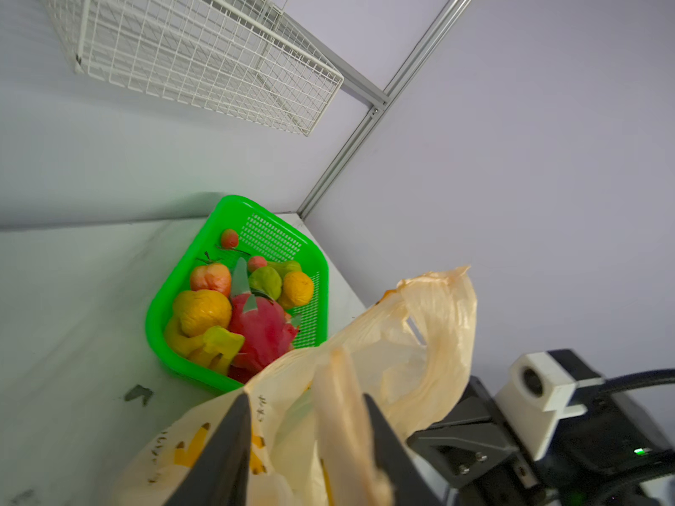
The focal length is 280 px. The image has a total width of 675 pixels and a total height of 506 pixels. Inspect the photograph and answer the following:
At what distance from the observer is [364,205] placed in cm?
85.8

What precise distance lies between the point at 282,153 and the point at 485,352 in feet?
2.22

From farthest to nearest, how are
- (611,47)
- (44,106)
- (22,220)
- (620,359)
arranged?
(620,359), (611,47), (22,220), (44,106)

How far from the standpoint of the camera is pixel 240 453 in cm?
8.0

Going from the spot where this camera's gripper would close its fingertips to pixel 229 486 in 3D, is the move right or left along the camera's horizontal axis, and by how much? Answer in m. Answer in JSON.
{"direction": "left", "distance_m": 0.017}

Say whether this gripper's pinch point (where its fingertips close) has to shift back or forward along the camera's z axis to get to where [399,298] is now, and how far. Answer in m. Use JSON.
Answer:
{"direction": "forward", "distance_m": 0.086}

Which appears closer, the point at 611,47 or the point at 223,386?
the point at 223,386

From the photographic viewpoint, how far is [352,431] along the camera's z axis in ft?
0.25

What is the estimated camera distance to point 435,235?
0.77 meters

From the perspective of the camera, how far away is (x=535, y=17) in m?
0.62

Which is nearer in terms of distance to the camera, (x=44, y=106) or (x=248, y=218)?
(x=44, y=106)

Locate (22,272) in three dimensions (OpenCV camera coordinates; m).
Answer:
(-0.413, 0.024, 0.331)

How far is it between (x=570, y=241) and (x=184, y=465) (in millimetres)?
759

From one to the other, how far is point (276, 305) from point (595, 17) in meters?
0.76

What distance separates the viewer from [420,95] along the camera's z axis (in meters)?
0.74

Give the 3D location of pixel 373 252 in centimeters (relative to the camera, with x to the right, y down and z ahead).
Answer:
(10.3, -0.1, 86.3)

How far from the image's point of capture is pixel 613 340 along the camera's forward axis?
637 mm

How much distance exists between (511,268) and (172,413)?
0.72 metres

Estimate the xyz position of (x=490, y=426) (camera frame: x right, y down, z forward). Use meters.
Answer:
(0.131, 0.141, 0.266)

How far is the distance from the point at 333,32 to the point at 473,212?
48.3 centimetres

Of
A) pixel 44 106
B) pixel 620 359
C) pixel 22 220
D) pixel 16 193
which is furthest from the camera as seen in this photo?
pixel 620 359

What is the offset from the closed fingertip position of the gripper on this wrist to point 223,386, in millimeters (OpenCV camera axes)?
(-126, 99, 234)

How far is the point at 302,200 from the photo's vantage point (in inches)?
36.09

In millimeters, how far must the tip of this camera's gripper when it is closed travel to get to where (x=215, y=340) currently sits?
261

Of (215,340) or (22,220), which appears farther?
(22,220)

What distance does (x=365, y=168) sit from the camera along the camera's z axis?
0.84 metres

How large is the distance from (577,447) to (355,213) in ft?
2.20
